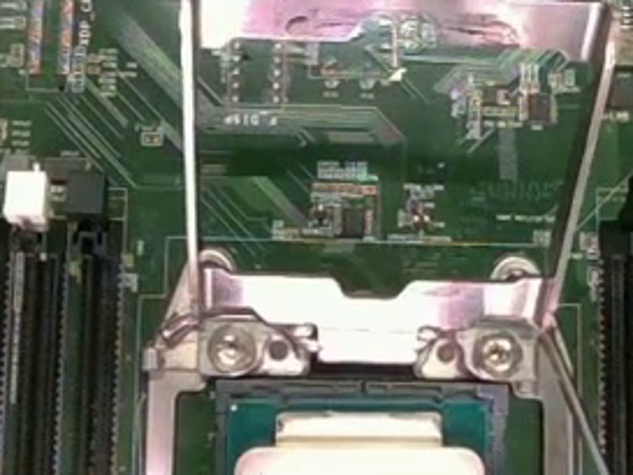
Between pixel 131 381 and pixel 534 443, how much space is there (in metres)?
0.072

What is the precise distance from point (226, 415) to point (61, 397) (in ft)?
0.098

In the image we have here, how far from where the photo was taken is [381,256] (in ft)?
0.555

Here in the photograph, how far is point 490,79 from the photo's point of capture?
6.76 inches

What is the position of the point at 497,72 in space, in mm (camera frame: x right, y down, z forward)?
(34, -31, 172)

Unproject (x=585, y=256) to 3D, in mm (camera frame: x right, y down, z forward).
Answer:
(49, 3, 170)

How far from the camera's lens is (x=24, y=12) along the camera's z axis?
0.169m

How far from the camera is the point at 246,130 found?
0.556ft

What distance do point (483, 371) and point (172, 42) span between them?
3.24 inches

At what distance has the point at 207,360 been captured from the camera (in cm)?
16.4

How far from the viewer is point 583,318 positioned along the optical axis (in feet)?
0.555

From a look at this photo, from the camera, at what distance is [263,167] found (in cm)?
16.9

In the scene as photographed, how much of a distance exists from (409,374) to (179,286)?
44 mm

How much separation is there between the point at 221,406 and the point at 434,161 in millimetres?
58

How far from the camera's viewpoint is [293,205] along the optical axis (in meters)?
0.169

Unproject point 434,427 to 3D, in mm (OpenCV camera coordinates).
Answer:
(20, 32, 160)

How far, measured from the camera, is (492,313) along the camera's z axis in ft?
0.546

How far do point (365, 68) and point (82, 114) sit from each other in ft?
0.175
